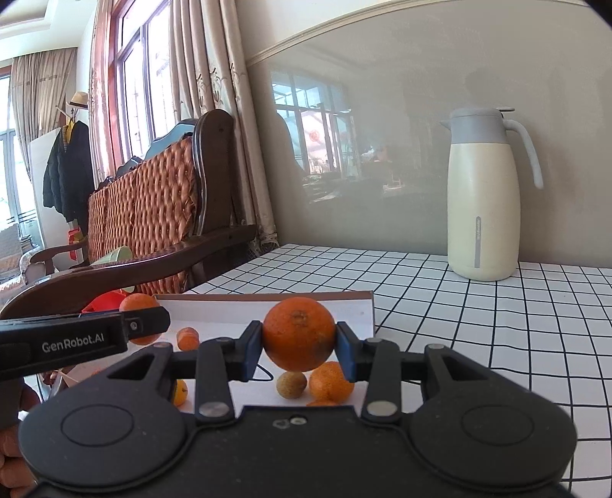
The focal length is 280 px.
Prompt: I want to know how far the cream thermos jug @ (488, 199) is from the brownish round fruit @ (292, 385).
A) 36 centimetres
B) 61 centimetres
Response: A

Prompt: camera to the cream thermos jug @ (488, 199) distance pls
A) 69 centimetres
B) 34 centimetres
Response: B

Prompt: Compared with point (532, 357), is point (222, 240) farther from the camera?
A) No
B) Yes
Response: B

Prompt: Between point (504, 279) and the brownish round fruit @ (292, 385), which is further from where the shot was taken?
A) the brownish round fruit @ (292, 385)
B) point (504, 279)
Response: B

Prompt: Give me the range from the camera to point (146, 185).
A) 87 centimetres
B) 9 centimetres
C) 40 centimetres
D) 19 centimetres
Response: A

Prompt: I want to know how far the checked tablecloth @ (497, 326) is from the camera.
A) 113 centimetres
B) 230 centimetres
C) 56 centimetres
D) 28 centimetres
Response: D

Prompt: How far do you reckon the checked tablecloth @ (497, 326) is from point (146, 185)?
A) 472 centimetres
B) 221 centimetres
C) 48 centimetres
D) 103 centimetres
Response: D

